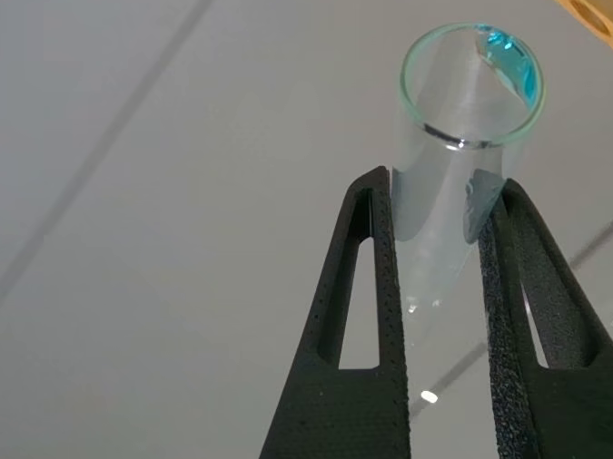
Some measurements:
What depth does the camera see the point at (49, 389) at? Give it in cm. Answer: The camera is 69.7 cm from the point at (49, 389).
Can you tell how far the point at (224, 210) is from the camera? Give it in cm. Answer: It's roughly 56.8 cm from the lens.
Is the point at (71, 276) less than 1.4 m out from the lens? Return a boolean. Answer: true
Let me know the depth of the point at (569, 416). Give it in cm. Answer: 7.2 cm from the camera.
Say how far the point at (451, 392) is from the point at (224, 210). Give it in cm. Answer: ~26.4 cm
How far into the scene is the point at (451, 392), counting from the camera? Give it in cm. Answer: I'd say 47.7 cm.
